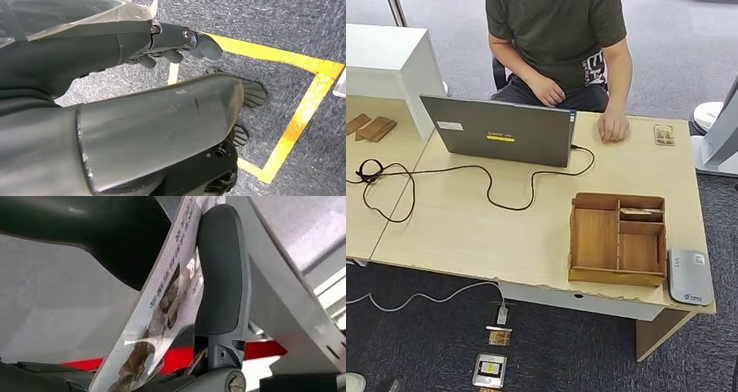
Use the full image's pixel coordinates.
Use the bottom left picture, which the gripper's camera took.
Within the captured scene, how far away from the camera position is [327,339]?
1.095 meters

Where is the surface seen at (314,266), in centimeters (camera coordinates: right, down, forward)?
(112.6, -21.6, 320.7)

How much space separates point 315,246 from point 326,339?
1.953 m

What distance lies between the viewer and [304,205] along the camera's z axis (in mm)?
2276

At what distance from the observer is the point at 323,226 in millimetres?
2640

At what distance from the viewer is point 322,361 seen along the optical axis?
3.333 feet

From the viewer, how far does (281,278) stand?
1195mm

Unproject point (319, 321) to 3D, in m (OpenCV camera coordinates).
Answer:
(0.420, 0.079, 1.154)

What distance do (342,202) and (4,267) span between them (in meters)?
1.918

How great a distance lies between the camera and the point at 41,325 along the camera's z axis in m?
2.265

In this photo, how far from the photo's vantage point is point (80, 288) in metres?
2.091

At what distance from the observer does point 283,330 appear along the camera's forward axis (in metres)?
1.077

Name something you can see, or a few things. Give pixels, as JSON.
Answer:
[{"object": "ID card", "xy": [175, 277]}]
